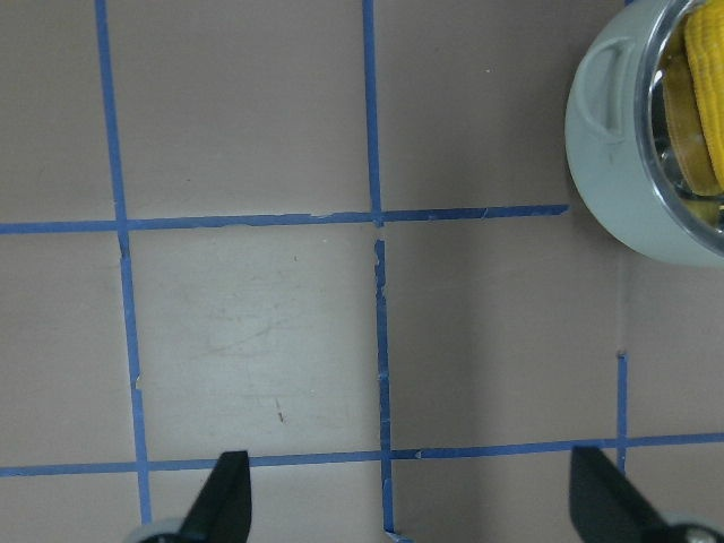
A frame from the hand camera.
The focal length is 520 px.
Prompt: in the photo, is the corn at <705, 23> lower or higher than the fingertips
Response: higher

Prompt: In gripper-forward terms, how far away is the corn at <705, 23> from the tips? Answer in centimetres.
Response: 27.6

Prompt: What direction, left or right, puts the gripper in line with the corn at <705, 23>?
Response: right

